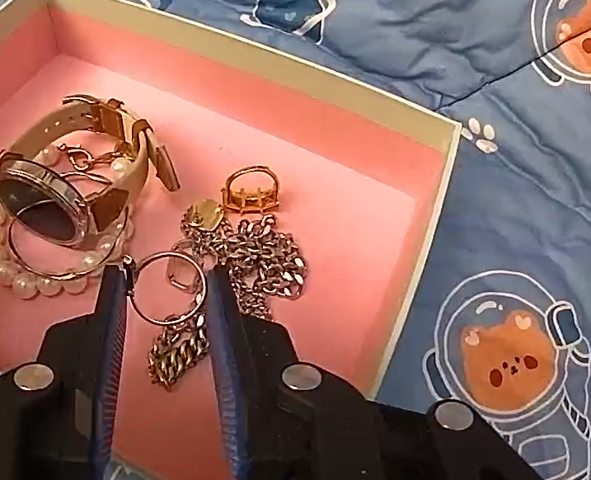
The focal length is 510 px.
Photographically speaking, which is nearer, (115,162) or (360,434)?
(360,434)

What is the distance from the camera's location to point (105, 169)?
0.200 metres

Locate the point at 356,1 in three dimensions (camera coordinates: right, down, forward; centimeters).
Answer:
(3.6, -11.8, 23.7)

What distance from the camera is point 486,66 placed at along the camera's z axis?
0.761 ft

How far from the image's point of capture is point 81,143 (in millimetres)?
205

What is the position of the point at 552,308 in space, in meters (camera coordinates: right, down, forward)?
(0.113, 0.033, 0.199)

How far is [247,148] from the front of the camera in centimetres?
21.8

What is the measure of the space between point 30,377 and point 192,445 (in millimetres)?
94

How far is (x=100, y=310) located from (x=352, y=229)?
0.125 meters

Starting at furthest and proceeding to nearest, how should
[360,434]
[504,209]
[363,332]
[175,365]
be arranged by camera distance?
[504,209] → [363,332] → [175,365] → [360,434]

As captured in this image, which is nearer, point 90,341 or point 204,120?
point 90,341

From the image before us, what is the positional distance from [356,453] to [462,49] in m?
0.213

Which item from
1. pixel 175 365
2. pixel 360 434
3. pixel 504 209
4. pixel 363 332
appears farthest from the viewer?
pixel 504 209

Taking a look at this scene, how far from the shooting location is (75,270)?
17.5cm

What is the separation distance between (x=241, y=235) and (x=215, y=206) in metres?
0.018

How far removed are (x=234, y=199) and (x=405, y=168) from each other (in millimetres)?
72

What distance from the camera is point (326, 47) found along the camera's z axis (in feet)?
0.843

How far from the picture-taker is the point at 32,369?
7.8 centimetres

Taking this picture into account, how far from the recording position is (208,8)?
0.846 feet

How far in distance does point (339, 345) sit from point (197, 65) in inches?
5.05

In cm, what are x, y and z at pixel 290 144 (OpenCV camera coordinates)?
(-0.2, -4.2, 22.2)

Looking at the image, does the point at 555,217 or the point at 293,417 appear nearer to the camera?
the point at 293,417

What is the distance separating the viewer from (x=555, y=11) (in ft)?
0.671
